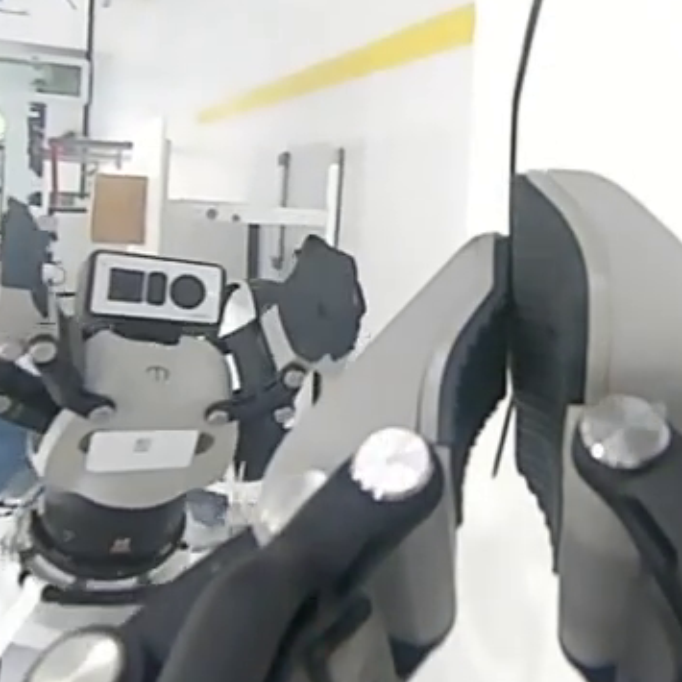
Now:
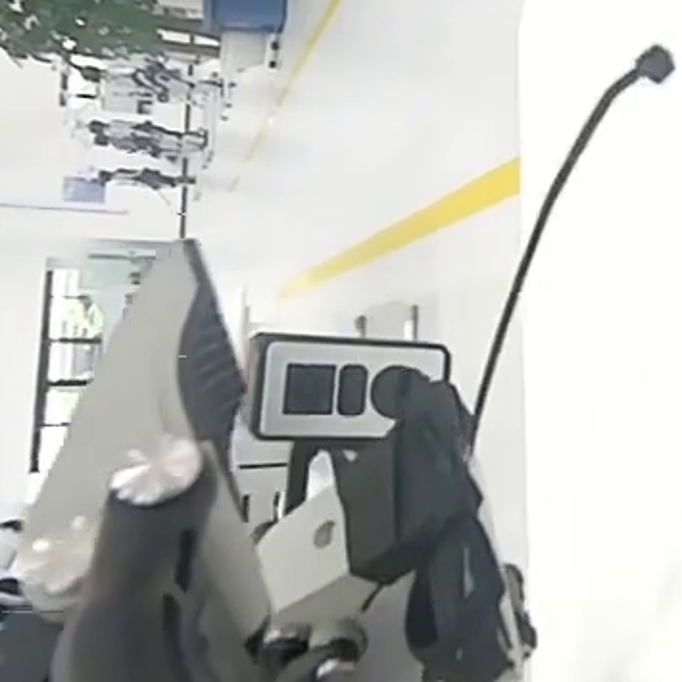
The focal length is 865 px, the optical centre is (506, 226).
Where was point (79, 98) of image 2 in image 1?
out of view
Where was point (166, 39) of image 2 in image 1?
out of view
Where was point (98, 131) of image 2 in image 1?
out of view
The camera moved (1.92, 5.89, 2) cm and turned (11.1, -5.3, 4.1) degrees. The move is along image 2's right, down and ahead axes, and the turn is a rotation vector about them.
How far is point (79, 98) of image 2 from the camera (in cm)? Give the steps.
Same point in image 1: out of view, so can't triangulate
Estimated depth: about 596.5 cm
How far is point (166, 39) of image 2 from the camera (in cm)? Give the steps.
Same point in image 1: out of view, so can't triangulate
Estimated depth: about 542.1 cm
